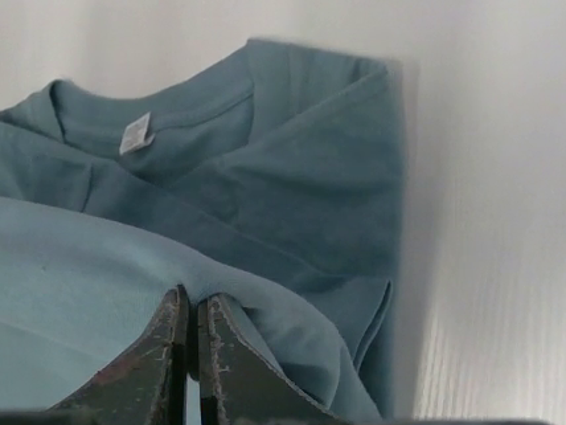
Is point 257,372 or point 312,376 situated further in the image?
point 312,376

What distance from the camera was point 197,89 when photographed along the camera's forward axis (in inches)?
12.87

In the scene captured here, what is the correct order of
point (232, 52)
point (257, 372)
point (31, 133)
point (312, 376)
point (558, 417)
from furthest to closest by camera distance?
point (31, 133), point (232, 52), point (558, 417), point (312, 376), point (257, 372)

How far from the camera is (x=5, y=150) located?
38.6 cm

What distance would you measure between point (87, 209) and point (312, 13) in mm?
177

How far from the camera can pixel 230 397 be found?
80 millimetres

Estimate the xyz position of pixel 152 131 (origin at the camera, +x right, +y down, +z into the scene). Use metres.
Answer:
(-0.079, -0.048, 0.338)

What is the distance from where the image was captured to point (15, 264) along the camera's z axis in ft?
0.604

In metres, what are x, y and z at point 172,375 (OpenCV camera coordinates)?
(-0.018, 0.027, 0.092)

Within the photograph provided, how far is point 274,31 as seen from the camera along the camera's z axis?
0.311 meters

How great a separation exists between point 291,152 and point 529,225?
11.2 centimetres

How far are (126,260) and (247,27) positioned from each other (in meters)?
0.200

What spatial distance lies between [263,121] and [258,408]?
0.785ft

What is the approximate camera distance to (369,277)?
279mm

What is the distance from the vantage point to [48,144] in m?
0.365

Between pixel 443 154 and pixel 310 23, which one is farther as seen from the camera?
pixel 310 23

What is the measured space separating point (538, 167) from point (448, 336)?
8.3 cm

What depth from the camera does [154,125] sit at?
0.338m

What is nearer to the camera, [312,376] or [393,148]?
[312,376]

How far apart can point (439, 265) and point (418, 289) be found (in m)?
0.015

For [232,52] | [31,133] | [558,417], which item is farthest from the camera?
[31,133]

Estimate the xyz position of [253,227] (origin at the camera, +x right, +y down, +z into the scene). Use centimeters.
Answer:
(-1.7, 0.8, 30.4)

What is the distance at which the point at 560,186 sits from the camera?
252mm
